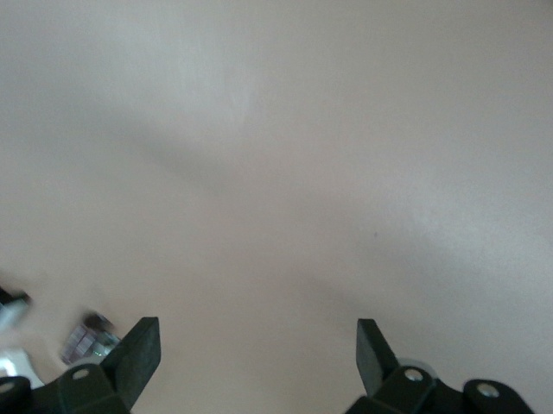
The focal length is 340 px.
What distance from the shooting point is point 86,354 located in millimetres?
402

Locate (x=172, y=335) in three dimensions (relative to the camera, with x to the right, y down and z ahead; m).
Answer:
(-0.134, 0.157, 0.417)

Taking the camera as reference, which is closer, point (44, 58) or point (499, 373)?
point (44, 58)

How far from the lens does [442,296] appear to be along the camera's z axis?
15.41 inches

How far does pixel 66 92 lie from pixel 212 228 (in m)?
0.22

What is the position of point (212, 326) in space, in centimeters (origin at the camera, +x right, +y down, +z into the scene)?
(-8.2, 14.3, 41.2)

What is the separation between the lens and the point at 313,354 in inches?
16.26

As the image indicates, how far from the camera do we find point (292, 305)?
40.2cm

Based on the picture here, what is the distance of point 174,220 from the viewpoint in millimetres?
390

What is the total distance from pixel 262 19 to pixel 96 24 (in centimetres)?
17.8

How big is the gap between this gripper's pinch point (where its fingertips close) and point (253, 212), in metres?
0.23

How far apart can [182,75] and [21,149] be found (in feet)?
0.69

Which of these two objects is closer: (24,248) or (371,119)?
(371,119)

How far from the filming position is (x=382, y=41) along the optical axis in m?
0.34

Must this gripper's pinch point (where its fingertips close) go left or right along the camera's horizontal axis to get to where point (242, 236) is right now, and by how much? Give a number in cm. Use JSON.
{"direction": "left", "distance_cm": 3.2}

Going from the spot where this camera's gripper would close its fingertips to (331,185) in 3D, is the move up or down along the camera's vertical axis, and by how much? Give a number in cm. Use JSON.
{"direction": "up", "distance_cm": 9.1}

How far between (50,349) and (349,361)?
38.3 cm

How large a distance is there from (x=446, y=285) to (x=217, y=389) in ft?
1.02

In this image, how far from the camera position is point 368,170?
0.37 m

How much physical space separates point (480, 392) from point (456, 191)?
1.036 feet

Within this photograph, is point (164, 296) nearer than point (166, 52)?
No

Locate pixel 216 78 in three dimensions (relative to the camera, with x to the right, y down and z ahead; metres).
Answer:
(-0.068, -0.142, 0.359)

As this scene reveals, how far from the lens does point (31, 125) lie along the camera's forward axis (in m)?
0.38

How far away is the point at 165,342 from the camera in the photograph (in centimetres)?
41.9

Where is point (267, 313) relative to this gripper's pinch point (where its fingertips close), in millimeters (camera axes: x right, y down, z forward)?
(-4, 63, 241)
